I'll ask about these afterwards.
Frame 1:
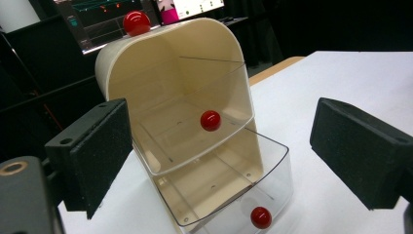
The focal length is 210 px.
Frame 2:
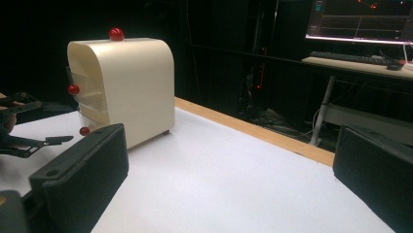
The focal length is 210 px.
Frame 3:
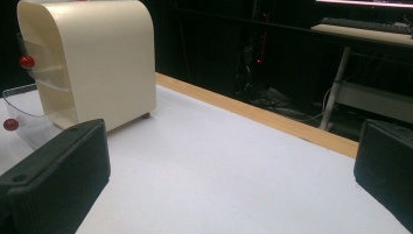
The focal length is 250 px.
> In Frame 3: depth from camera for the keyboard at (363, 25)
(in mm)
1276 millimeters from the camera.
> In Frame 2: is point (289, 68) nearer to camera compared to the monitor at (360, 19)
No.
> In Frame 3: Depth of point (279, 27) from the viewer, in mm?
1156 millimeters.
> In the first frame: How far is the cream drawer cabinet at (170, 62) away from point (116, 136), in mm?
Somewhere around 258 millimeters.
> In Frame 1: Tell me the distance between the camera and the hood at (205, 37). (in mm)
About 217 millimeters.
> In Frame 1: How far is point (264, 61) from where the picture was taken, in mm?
Depth: 2586 millimeters.
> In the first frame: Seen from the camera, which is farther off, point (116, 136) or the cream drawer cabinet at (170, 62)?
The more distant is the cream drawer cabinet at (170, 62).
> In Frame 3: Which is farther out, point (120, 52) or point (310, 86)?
Point (310, 86) sits farther back.
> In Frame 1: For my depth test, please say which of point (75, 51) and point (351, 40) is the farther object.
It would be point (75, 51).
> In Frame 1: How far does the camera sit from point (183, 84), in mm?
Looks like 342 millimeters.
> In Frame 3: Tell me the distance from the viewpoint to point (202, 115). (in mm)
It's 524 millimeters away.
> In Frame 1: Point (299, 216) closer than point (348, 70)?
Yes.
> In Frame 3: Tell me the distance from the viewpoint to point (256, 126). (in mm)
That's 495 millimeters.
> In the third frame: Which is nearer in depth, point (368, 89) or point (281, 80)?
Point (368, 89) is closest.
